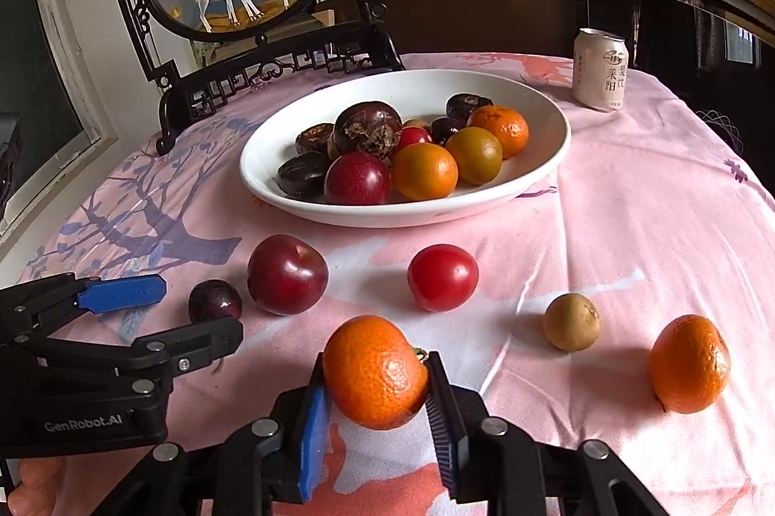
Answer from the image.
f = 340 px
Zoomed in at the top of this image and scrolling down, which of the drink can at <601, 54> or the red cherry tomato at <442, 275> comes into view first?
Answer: the drink can
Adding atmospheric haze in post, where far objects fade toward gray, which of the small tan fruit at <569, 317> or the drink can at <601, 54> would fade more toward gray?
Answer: the drink can
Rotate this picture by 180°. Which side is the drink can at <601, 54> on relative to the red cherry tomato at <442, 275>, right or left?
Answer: left
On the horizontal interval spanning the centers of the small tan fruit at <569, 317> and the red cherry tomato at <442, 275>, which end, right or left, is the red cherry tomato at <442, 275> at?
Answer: left
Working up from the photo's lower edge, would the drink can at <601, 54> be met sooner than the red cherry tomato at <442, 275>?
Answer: no
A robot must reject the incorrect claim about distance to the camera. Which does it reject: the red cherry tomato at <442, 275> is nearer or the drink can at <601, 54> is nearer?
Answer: the drink can is nearer
